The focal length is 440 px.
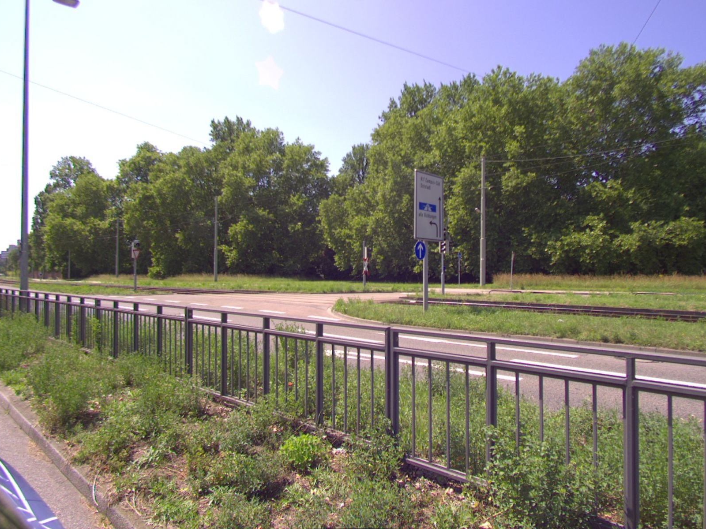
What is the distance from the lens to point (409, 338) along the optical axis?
1076cm

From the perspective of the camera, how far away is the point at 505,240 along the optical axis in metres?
42.8

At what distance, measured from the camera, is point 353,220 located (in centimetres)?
5181

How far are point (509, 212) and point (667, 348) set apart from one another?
41.4 m

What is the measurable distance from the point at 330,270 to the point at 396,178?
2383 cm

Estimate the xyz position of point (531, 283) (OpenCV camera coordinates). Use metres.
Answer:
(13.81, 1.43, 33.88)

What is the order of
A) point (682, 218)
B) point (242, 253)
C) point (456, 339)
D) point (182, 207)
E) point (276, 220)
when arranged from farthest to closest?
point (276, 220) > point (182, 207) > point (242, 253) > point (682, 218) > point (456, 339)

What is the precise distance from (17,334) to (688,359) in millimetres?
11543

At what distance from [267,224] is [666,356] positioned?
5912 cm

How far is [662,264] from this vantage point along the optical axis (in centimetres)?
3882

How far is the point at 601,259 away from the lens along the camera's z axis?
117ft

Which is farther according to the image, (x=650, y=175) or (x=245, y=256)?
(x=245, y=256)

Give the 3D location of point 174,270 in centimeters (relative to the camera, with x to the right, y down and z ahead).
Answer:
(-2727, 94, 6754)

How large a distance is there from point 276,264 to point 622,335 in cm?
5719

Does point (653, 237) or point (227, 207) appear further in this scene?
point (227, 207)

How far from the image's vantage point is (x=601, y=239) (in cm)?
3602

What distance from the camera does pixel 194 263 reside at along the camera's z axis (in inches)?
2639

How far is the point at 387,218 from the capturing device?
4787 cm

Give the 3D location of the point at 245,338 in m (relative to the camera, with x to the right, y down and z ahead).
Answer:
(-2.47, 1.67, 10.23)

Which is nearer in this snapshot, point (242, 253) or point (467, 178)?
point (467, 178)

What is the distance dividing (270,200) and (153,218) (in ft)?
58.5

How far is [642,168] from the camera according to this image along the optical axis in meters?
39.0

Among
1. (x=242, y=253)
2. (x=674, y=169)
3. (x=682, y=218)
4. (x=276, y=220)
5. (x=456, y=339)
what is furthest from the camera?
(x=276, y=220)
